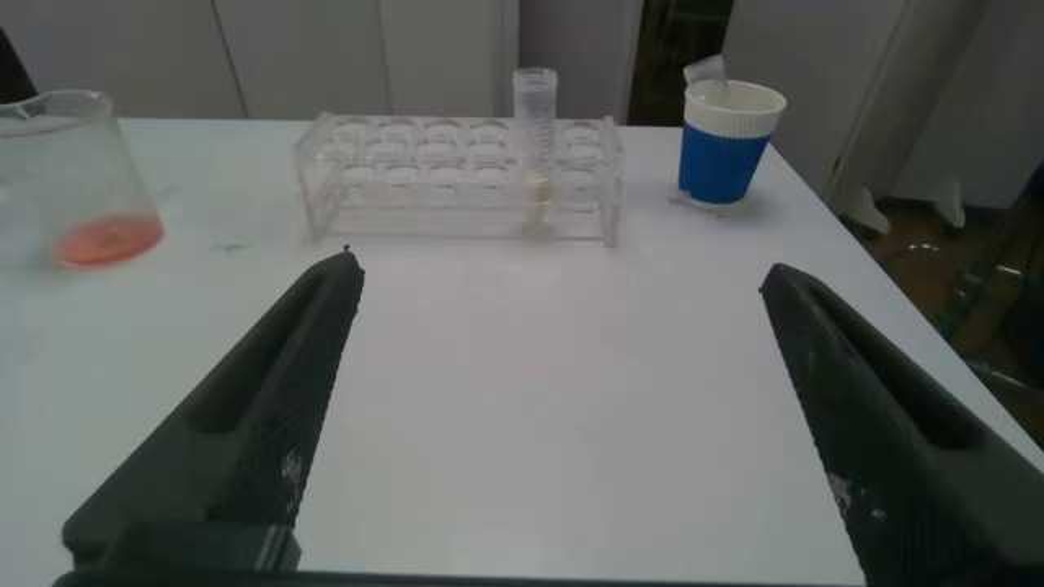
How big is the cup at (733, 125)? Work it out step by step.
Actual size ~ 10.0 cm
Edges: (727, 204), (737, 83)
Size in the image = sqrt((737 - 727)**2 + (204 - 83)**2) = 121 px
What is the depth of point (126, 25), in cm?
116.6
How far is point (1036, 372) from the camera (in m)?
1.233
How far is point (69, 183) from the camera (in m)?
0.350
